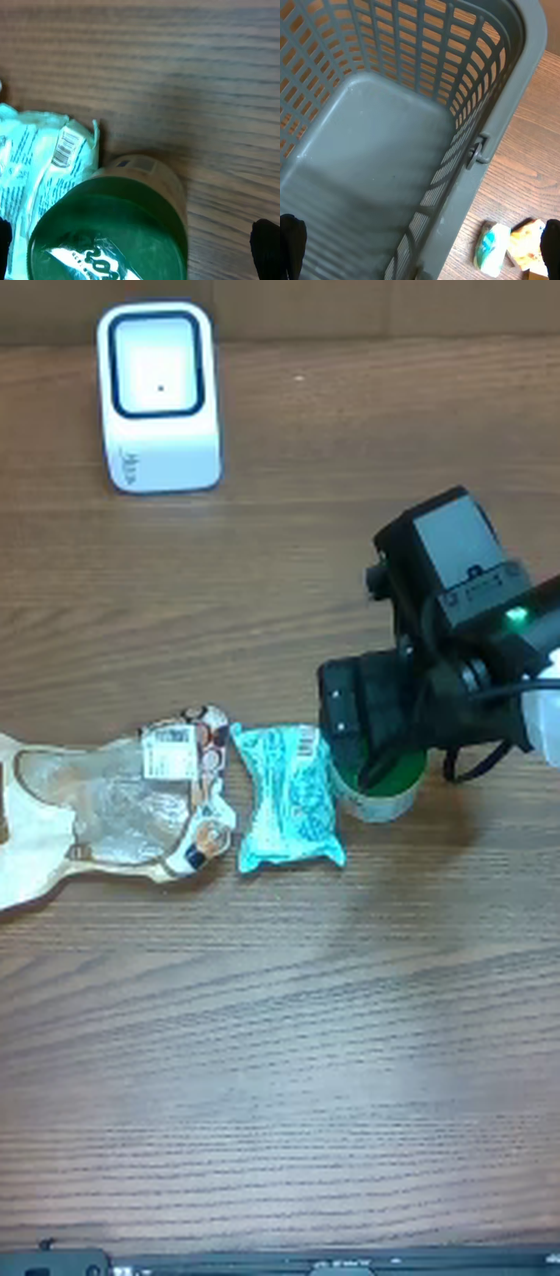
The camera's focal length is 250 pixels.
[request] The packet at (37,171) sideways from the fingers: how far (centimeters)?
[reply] Left: 6.3 centimetres
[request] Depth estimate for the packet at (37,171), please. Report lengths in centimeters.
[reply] 16.2 centimetres
